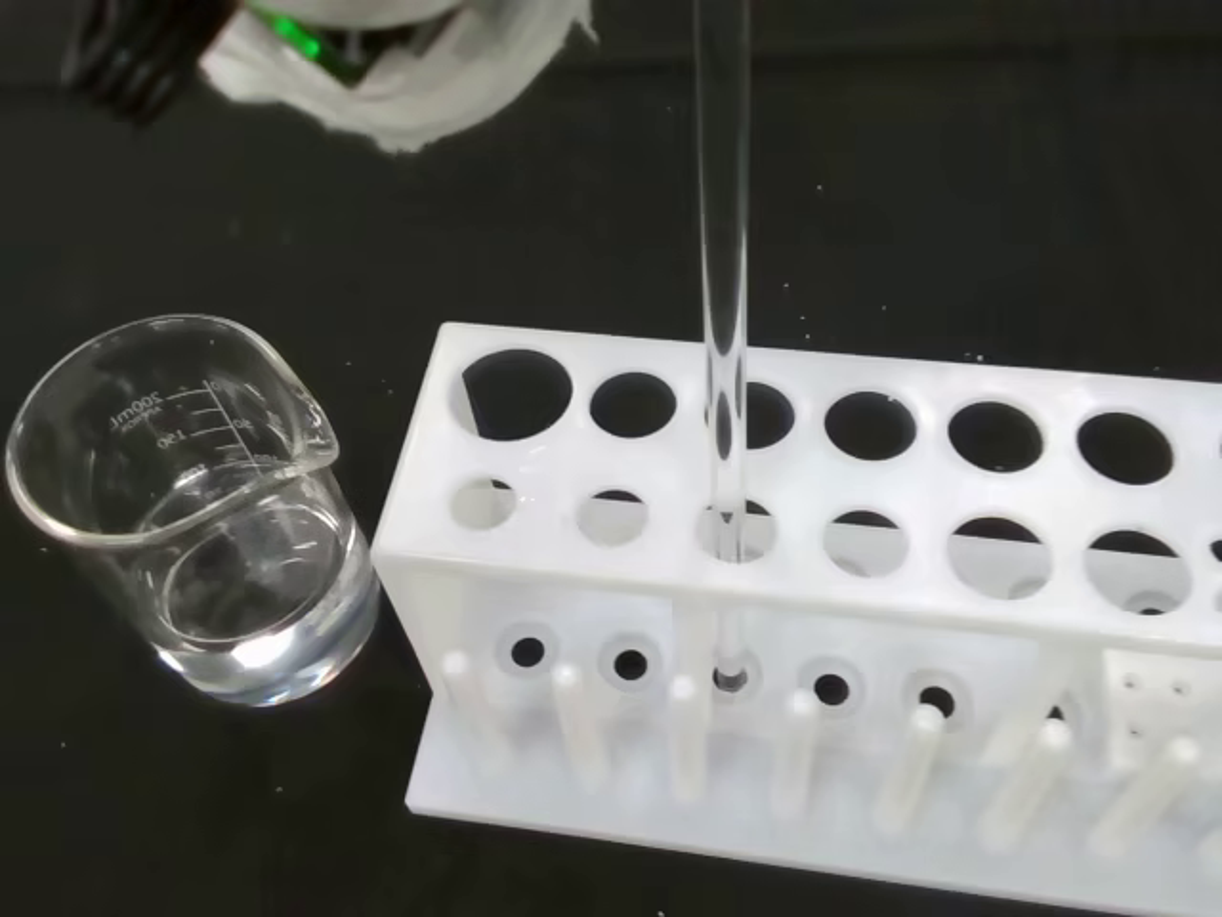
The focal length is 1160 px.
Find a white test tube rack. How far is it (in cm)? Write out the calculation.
Position in the image: (1007, 736)
Edges: (785, 864), (827, 356)
Apparent span = √((827 - 785)² + (864 - 356)²) = 510 px
True span ≈ 13.1 cm
Depth = focal length · true span / apparent span = 1160 · 13.1 / 510 = 29.8 cm
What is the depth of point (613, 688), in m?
0.330
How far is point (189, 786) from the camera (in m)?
0.327
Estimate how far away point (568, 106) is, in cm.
47.6
